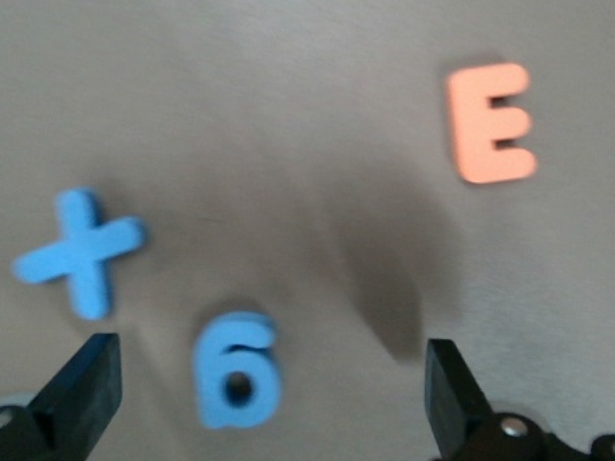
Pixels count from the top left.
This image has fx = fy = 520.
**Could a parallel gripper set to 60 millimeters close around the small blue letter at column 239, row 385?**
Yes.

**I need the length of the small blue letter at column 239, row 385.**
Approximately 34 millimeters.

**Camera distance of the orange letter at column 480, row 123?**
Approximately 143 millimeters.

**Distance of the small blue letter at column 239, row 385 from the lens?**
Approximately 159 millimeters.

